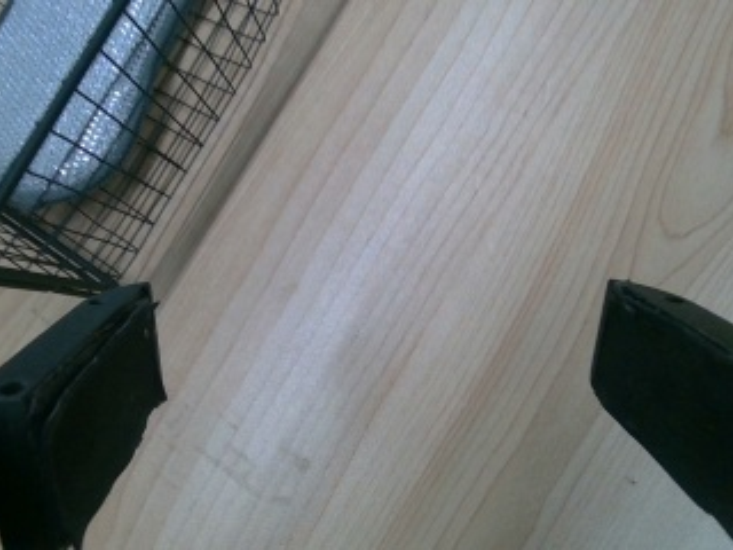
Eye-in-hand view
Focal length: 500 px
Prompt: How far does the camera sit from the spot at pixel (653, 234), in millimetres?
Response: 192 mm.

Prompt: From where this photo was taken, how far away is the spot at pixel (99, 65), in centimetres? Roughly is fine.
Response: 20 cm.

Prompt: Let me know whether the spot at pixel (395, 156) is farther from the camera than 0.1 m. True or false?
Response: True.

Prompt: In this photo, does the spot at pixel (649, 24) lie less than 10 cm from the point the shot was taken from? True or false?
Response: False.

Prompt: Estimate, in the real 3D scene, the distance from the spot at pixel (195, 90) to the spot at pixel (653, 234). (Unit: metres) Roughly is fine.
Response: 0.20 m.

